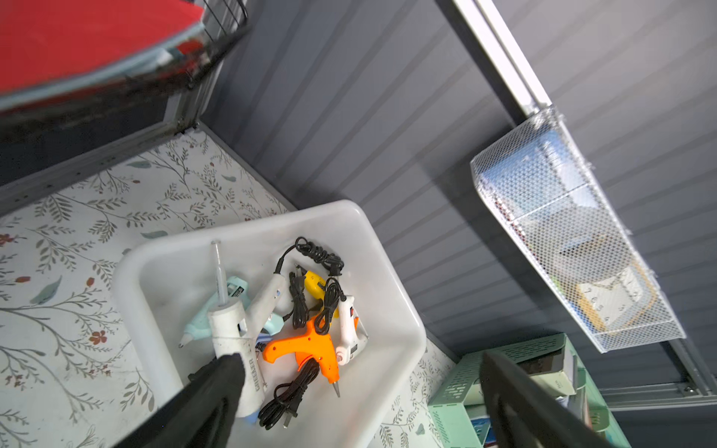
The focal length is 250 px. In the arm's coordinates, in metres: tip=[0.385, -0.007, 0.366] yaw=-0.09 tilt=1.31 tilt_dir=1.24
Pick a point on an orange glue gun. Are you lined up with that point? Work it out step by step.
Orange glue gun: at (312, 344)
Spot straight below the gripper: (158, 439)
Error right in the image ≈ 0.159 m
Error up in the image ≈ 0.120 m
Image right, in the arm's axes = (cos(yaw), sin(yaw)) = (cos(-0.09), sin(-0.09)) = (0.996, -0.090)
Image up, in the arm's axes = (-sin(yaw), cos(yaw)) = (0.090, 0.996)
Move = error right · image right + error up · image up = 0.159 · (0.996, -0.090) + 0.120 · (0.090, 0.996) = (0.169, 0.105) m
Goal = tip + move = (0.385, -0.007) + (0.169, 0.105) = (0.554, 0.098) m
Length of the move = √(0.169² + 0.105²) = 0.199 m
Lined up (within 0.02 m)? 0.199 ≥ 0.02, so no
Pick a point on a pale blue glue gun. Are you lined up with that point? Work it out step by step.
Pale blue glue gun: at (198, 330)
Spot straight below the gripper: (158, 439)
Error right in the image ≈ -0.009 m (measured in the arm's xy plane; from this camera angle, the point appears right of the landing spot)
Error up in the image ≈ 0.102 m
Image right, in the arm's axes = (cos(yaw), sin(yaw)) = (cos(-0.09), sin(-0.09)) = (0.996, -0.090)
Image up, in the arm's axes = (-sin(yaw), cos(yaw)) = (0.090, 0.996)
Move = error right · image right + error up · image up = -0.009 · (0.996, -0.090) + 0.102 · (0.090, 0.996) = (0.000, 0.102) m
Goal = tip + move = (0.385, -0.007) + (0.000, 0.102) = (0.385, 0.095) m
Length of the move = √(0.000² + 0.102²) = 0.102 m
Lined up (within 0.02 m)? 0.102 ≥ 0.02, so no
